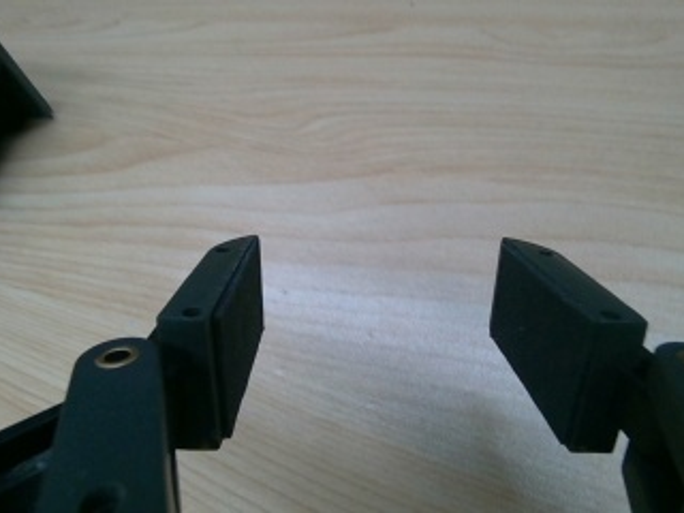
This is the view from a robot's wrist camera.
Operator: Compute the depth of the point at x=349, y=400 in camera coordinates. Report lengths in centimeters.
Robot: 13.5
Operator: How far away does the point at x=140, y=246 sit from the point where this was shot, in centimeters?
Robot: 18.0
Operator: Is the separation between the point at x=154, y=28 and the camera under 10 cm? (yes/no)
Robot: no
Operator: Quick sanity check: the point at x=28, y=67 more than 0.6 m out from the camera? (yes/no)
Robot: no
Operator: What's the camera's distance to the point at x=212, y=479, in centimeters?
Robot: 12.9
